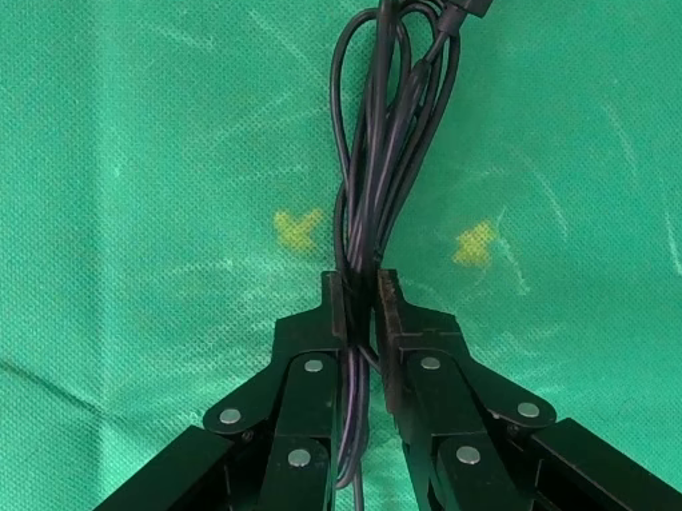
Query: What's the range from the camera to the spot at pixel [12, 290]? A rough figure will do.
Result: approximately 0.15 meters
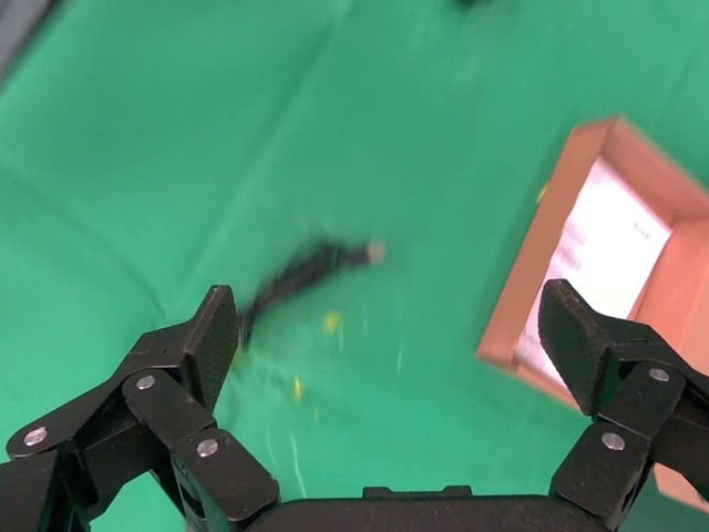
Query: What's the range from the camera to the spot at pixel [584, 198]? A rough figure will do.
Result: approximately 0.47 meters
